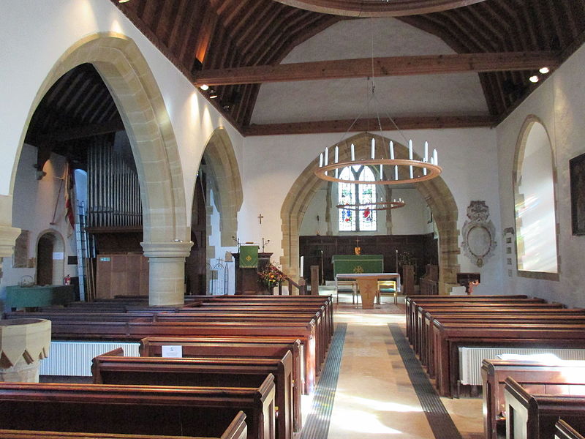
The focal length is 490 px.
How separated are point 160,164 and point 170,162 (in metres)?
0.18

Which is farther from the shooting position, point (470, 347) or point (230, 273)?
point (230, 273)

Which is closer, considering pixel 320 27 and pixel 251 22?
pixel 251 22

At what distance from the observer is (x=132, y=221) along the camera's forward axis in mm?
10531

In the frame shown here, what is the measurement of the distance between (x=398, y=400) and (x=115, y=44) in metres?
4.77

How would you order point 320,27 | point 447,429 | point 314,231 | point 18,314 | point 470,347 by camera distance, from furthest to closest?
point 314,231 → point 320,27 → point 18,314 → point 470,347 → point 447,429

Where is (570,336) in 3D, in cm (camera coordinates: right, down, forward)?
(242, 102, 430)

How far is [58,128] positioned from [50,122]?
208 millimetres

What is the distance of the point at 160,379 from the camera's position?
2922 mm

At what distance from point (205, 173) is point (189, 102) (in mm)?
4351

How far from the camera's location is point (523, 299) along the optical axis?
24.0 ft

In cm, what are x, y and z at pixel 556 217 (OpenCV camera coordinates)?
(402, -3, 753)

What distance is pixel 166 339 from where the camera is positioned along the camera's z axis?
152 inches

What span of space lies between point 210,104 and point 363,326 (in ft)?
15.5

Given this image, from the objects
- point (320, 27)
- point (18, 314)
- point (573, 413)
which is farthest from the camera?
point (320, 27)

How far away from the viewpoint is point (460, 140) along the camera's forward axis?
10.8 meters

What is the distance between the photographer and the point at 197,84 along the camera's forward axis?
7762mm

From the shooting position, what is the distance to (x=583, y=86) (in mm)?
6516

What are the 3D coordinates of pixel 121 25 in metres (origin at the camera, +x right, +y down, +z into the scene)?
(-1.92, -2.17, 5.54)

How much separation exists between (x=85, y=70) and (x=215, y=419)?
25.6 ft

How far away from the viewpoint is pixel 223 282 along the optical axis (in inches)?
446

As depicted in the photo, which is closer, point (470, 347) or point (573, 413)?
point (573, 413)

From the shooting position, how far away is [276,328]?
4418mm
